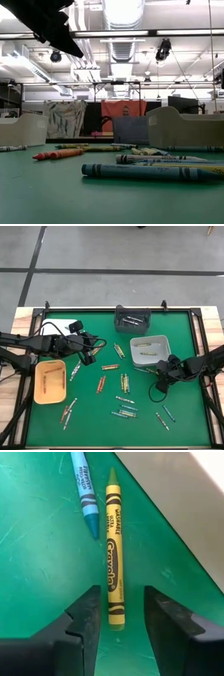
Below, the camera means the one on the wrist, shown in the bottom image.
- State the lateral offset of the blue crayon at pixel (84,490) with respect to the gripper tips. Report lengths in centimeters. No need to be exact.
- Left 2 centimeters
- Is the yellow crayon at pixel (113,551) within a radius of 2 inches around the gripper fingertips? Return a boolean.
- True
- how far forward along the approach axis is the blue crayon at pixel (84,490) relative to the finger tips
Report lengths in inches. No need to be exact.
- 1 inch
